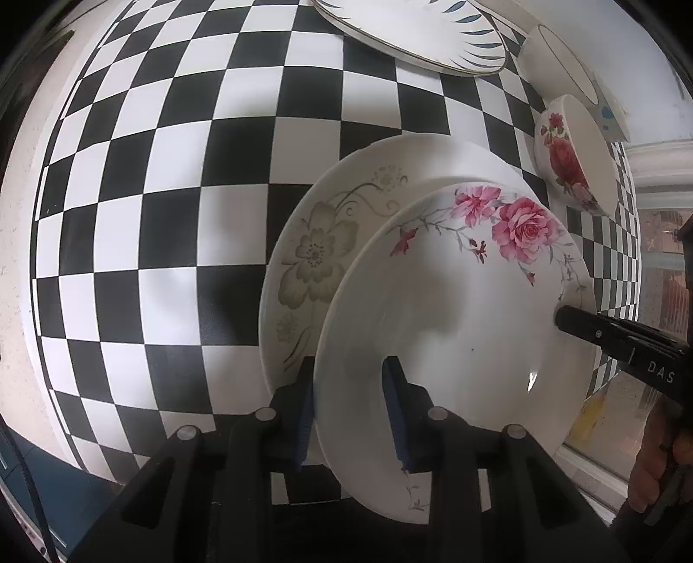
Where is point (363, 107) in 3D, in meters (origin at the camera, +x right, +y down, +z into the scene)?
(0.011, -0.123, 0.145)

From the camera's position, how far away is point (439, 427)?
71mm

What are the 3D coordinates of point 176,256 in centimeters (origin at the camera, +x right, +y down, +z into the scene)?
(-9.5, -2.1, 12.6)

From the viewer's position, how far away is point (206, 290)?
0.13 metres

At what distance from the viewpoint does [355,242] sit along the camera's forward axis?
0.14 metres

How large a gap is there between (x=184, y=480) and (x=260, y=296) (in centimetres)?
10.6

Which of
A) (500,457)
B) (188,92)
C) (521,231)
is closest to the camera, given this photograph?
(500,457)

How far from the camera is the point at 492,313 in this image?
0.586 feet

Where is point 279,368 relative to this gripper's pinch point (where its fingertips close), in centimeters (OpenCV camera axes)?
(-3.5, 0.5, 0.1)

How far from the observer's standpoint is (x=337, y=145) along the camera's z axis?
0.14 m

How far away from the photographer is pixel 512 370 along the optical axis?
0.595 ft

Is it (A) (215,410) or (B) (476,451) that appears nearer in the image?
(B) (476,451)

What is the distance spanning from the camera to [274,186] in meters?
0.14

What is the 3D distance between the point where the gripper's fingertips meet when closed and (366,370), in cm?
1.5

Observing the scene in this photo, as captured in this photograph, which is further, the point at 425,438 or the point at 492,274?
the point at 492,274

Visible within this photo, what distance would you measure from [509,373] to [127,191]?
0.30 meters

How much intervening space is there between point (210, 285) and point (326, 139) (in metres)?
0.11

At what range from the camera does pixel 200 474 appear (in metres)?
0.06

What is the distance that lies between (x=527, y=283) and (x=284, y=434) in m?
0.20

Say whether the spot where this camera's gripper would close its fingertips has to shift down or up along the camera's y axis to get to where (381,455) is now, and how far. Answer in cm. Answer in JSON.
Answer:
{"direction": "down", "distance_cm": 6.0}

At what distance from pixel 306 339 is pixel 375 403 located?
54mm

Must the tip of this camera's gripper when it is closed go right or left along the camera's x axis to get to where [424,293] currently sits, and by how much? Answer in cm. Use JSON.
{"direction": "right", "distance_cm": 4.8}

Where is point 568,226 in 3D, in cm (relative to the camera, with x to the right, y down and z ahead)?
(25.1, -7.5, 21.6)

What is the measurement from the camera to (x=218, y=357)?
0.452 ft

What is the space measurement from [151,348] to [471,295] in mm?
212

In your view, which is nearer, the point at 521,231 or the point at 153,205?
the point at 153,205

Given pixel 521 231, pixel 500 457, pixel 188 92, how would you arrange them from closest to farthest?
pixel 500 457 < pixel 188 92 < pixel 521 231
